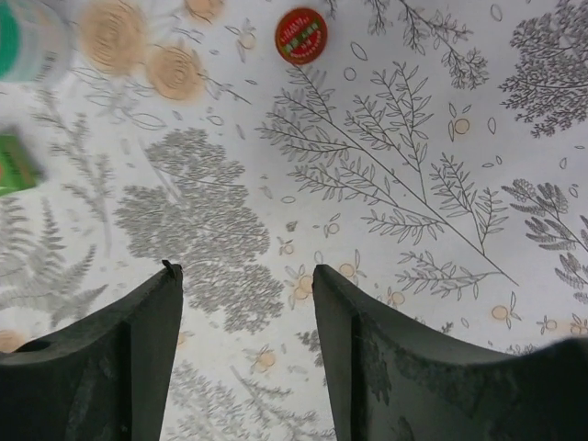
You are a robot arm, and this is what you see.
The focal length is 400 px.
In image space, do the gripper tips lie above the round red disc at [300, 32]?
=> No.
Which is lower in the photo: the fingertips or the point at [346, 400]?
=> The point at [346, 400].
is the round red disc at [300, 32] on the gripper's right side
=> Yes.
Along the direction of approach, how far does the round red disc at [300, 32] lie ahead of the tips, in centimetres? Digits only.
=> 11.5
